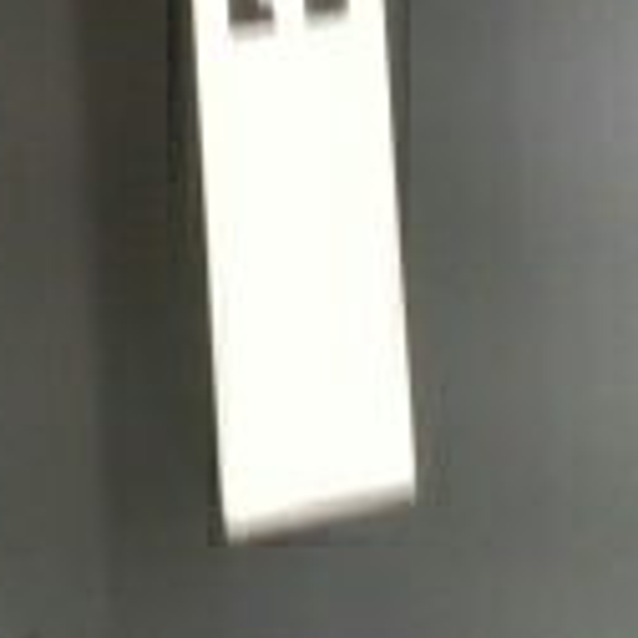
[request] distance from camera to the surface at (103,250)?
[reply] Seen from the camera, the surface at (103,250) lies at a depth of 6.0 inches.
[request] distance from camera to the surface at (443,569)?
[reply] Seen from the camera, the surface at (443,569) lies at a depth of 6.1 inches.
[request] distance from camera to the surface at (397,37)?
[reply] Seen from the camera, the surface at (397,37) lies at a depth of 6.3 inches.
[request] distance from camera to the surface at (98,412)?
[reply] Seen from the camera, the surface at (98,412) lies at a depth of 6.0 inches.
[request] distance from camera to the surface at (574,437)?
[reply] Seen from the camera, the surface at (574,437) lies at a depth of 6.3 inches.
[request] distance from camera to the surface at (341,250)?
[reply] Seen from the camera, the surface at (341,250) lies at a depth of 5.0 inches.
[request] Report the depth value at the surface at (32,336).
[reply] The estimated depth of the surface at (32,336) from the camera is 5.9 inches.
